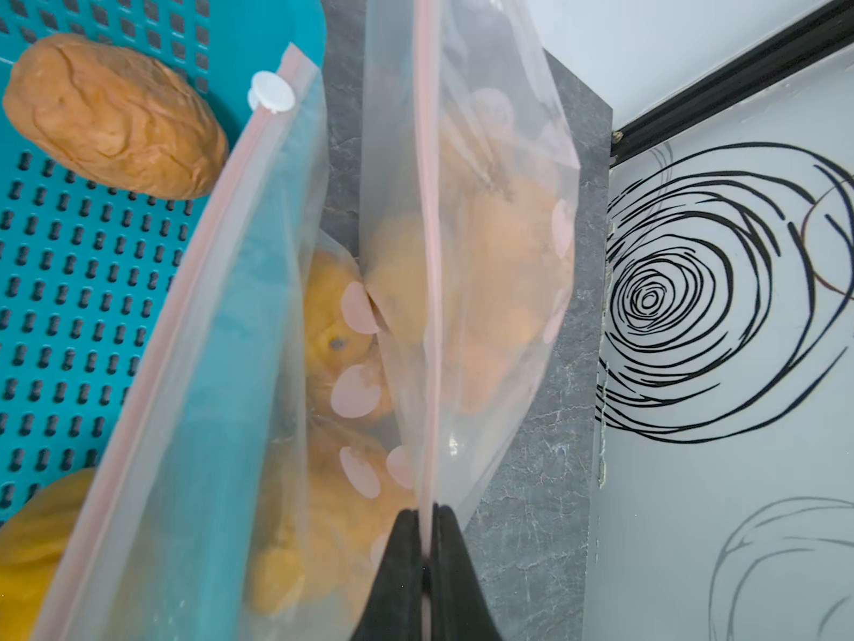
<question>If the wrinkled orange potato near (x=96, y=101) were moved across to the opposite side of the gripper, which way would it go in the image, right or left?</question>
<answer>Right.</answer>
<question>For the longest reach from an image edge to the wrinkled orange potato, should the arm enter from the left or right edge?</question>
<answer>Right.</answer>
